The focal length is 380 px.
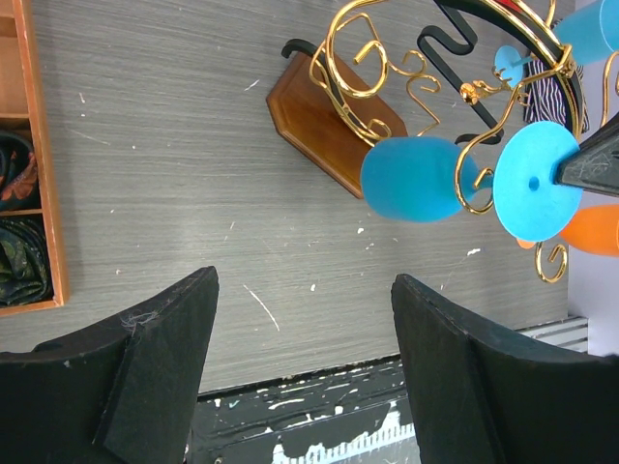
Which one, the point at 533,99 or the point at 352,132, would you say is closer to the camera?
the point at 352,132

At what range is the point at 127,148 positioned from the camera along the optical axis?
0.408 meters

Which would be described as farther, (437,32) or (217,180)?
(217,180)

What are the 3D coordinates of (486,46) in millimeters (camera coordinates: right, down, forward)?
(302, -321, 644)

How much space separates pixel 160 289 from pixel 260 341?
0.464 feet

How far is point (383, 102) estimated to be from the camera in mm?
537

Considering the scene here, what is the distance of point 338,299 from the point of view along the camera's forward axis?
53.1 centimetres

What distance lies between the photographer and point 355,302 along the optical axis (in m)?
0.543

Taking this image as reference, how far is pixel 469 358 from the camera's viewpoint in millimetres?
79

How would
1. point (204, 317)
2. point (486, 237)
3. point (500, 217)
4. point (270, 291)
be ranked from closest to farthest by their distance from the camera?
point (204, 317) → point (500, 217) → point (270, 291) → point (486, 237)

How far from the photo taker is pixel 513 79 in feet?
2.198

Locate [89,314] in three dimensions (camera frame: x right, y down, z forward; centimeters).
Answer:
(-23.3, 8.6, 39.7)

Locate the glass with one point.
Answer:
(411, 179)

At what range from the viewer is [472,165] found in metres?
0.301

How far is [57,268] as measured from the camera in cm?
34.3

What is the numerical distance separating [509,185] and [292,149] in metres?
0.311

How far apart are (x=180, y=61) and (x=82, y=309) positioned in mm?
293

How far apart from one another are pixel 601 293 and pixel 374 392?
564 mm
